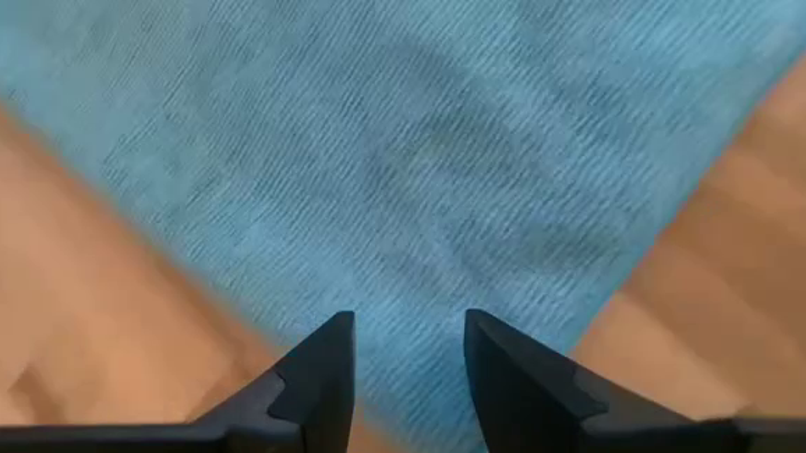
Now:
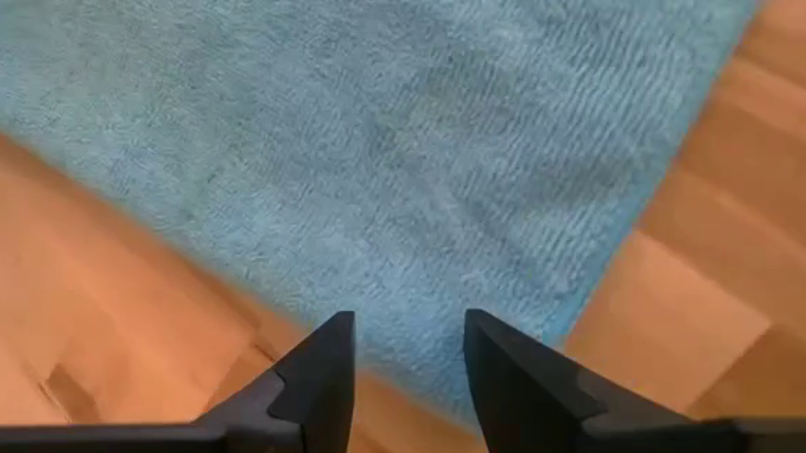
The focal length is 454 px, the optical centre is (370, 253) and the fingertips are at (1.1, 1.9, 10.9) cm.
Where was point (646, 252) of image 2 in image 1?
[625, 321]
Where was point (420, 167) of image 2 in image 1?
[416, 209]
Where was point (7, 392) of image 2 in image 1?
out of view
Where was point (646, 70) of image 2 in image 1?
[648, 150]
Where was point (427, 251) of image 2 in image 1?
[416, 293]
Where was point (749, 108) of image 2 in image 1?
[740, 196]
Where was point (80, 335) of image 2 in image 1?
[54, 339]
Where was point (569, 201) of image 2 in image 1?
[557, 264]
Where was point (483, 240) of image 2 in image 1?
[470, 287]
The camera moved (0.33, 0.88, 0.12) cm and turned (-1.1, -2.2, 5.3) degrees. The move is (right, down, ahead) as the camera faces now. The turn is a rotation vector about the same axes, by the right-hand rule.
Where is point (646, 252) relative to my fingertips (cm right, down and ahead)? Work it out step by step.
In image 1: (625, 321)
Lens distortion: small
Without the rotation = (625, 321) rotated by (1.1, 2.2, -5.3) degrees = (653, 288)
Parallax in y = 288 - 252 = 36 px
Pixels from centre = 288 - 253 = 35 px
Depth = (focal length · move down - pixels from centre · move ahead) / parallax = (454 · 0.88 - 35 · 0.12) / 36 = (399.52 - 4.2) / 36 = 395.32 / 36 = 11.0 cm
Right of the camera = (x - centre x) · depth / focal length = (646 - 370) · 11.0 / 454 = 6.7 cm
Down from the camera = (y - centre y) · depth / focal length = (252 - 253) · 11.0 / 454 = 0.0 cm
From the fingertips = (right, down, depth) - fingertips = (6.7, 0.0, 11.0) - (1.1, 1.9, 10.9) = (5.6, -1.9, 0.1) cm
Between the fingers? no
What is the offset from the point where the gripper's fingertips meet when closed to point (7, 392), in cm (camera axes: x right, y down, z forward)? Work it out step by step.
In image 1: out of view, so can't triangulate
Depth by eye ≈ 19.0 cm
Right of the camera ≈ -15.4 cm
Down from the camera ≈ 5.9 cm
From the fingertips = (right, down, depth) - fingertips = (-15.4, 5.9, 19.0) - (1.1, 1.9, 10.9) = (-16.5, 4.0, 8.1) cm
Between the fingers? no
